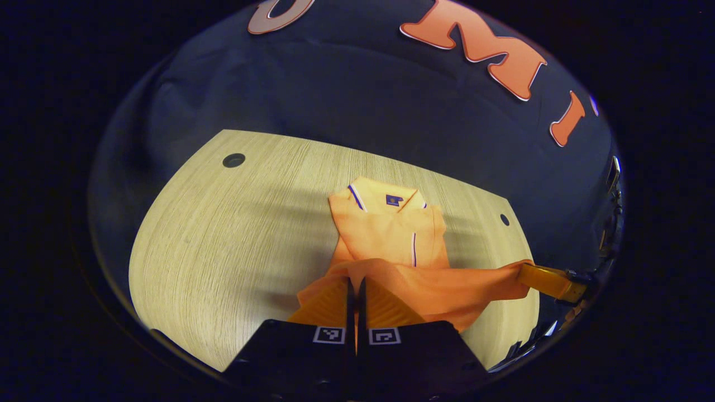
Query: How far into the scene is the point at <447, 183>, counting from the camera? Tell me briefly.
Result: In this image, the depth of the point at <447, 183> is roughly 20.1 inches.
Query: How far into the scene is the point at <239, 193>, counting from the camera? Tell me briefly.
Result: In this image, the depth of the point at <239, 193> is roughly 11.7 inches.
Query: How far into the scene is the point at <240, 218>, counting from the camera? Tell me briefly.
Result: In this image, the depth of the point at <240, 218> is roughly 10.4 inches.
